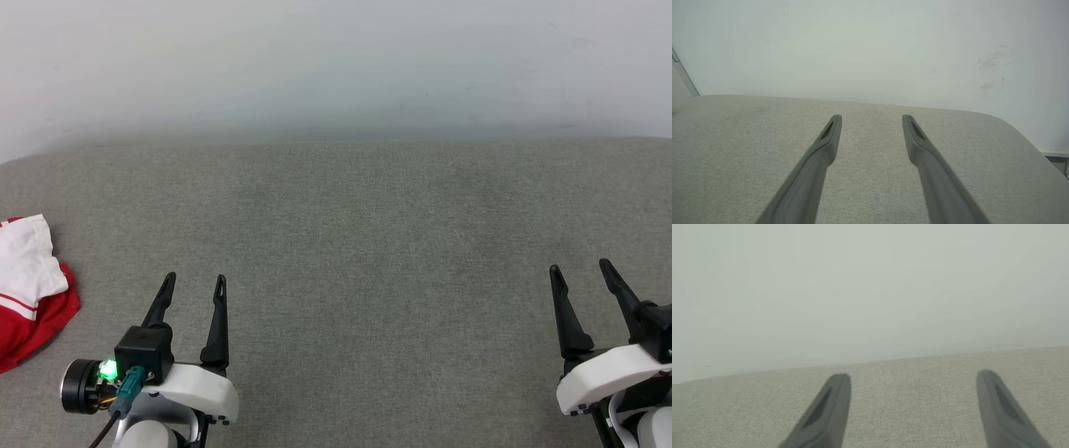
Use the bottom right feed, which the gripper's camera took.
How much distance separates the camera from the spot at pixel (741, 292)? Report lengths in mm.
approx. 625 millimetres
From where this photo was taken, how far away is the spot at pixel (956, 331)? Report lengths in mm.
approx. 623 millimetres
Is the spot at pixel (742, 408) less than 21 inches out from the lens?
yes
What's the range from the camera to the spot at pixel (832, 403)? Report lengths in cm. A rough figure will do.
approx. 9 centimetres
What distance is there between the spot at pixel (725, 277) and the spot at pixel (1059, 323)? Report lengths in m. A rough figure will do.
approx. 0.64 metres
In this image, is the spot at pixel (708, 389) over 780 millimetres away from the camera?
no
